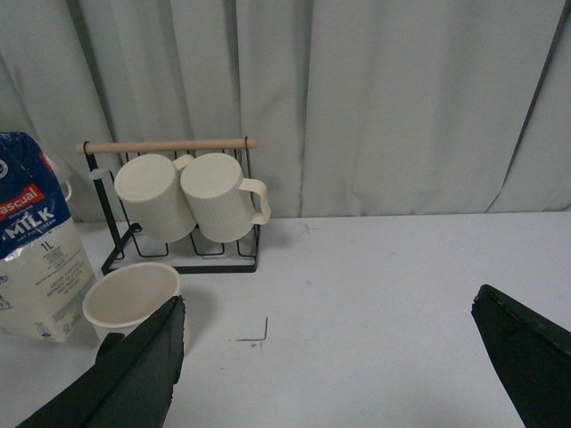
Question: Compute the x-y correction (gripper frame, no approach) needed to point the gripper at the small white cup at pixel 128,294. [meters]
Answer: left 0.191 meters / down 0.211 meters

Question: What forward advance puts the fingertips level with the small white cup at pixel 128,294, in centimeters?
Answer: 23.2 centimeters

